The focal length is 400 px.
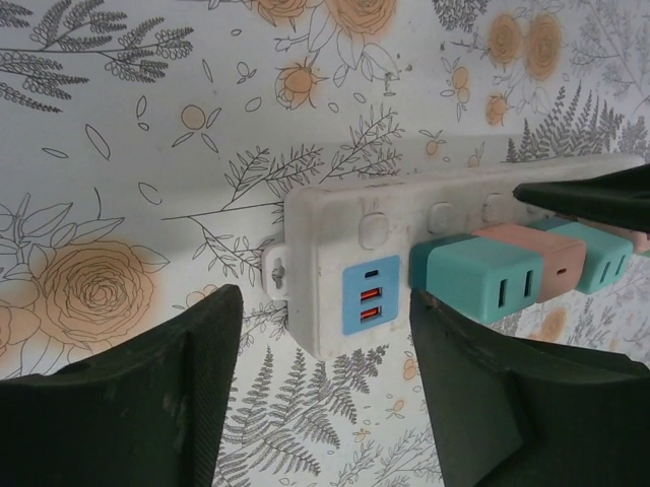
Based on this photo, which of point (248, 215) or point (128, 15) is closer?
point (128, 15)

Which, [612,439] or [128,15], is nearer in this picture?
[612,439]

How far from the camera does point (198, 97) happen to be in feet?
0.504

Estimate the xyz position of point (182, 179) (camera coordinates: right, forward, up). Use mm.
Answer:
(-55, 158, 26)

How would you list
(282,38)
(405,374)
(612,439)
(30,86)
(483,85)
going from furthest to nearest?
(405,374) → (483,85) → (282,38) → (30,86) → (612,439)

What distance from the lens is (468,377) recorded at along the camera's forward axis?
0.284ft

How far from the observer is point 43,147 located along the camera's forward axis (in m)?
0.132

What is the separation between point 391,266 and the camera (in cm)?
18.9

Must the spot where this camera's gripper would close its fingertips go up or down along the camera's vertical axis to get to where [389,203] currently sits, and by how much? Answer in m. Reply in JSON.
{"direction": "up", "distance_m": 0.037}

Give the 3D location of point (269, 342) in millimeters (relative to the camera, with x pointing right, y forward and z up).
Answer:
(-26, 200, -49)

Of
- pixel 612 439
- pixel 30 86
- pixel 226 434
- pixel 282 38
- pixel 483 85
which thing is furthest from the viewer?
pixel 483 85

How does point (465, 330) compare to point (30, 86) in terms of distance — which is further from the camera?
point (30, 86)

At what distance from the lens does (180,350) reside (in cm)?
8.8

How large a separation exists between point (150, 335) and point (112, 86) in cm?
9.4

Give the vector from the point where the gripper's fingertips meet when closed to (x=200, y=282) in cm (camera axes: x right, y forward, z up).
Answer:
(-5.4, 2.4, 0.2)

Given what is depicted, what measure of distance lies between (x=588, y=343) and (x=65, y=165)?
18.92 inches

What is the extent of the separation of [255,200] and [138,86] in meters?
0.063

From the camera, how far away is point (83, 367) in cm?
7.3

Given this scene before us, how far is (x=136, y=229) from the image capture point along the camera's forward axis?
0.504 feet

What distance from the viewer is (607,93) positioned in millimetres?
312

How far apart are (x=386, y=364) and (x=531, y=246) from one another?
4.52 inches

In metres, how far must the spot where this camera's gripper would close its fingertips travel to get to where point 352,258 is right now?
0.031

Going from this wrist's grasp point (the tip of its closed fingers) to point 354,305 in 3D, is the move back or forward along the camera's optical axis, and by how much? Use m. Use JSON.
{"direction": "forward", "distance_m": 0.033}

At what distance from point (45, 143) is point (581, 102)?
33.8 centimetres

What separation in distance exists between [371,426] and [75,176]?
0.222 metres

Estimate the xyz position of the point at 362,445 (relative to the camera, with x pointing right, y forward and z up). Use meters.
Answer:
(0.027, 0.258, -0.132)

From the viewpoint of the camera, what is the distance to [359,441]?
25.6 cm
